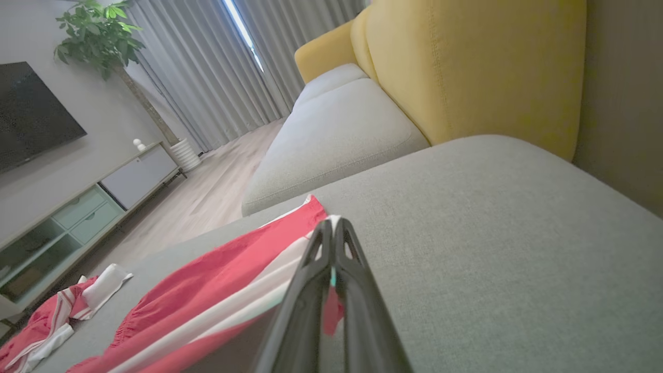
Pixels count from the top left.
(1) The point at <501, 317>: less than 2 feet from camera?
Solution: yes
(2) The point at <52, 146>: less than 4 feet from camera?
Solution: no
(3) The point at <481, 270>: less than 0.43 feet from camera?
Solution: no
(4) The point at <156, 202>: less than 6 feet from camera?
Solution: no
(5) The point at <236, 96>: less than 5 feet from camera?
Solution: no
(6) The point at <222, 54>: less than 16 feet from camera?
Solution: yes
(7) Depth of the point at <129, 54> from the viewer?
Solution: 8.7 feet
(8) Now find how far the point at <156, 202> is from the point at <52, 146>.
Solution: 3.1 feet
